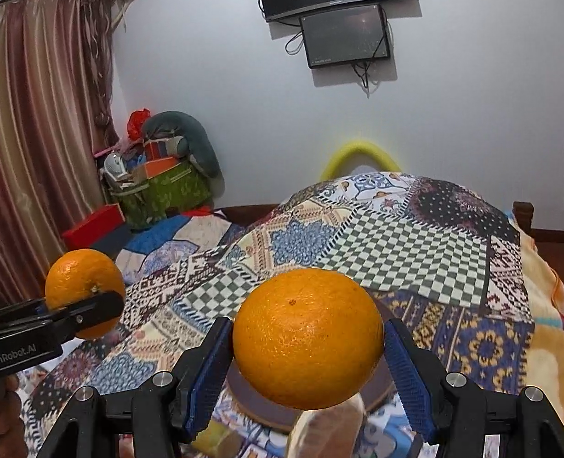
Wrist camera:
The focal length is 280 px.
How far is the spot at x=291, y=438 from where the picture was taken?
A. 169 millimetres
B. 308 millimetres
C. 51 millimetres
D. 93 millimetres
A. 169 millimetres
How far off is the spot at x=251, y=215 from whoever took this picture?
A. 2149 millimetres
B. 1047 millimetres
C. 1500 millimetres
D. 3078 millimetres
B. 1047 millimetres
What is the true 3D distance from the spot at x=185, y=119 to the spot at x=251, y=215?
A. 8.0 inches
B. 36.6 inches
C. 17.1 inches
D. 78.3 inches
B. 36.6 inches
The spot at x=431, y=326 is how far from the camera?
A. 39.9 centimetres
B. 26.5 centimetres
B. 26.5 centimetres
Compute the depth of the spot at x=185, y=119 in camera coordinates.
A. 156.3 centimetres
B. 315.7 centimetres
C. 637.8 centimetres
A. 156.3 centimetres
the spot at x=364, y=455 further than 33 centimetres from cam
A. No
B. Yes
A. No
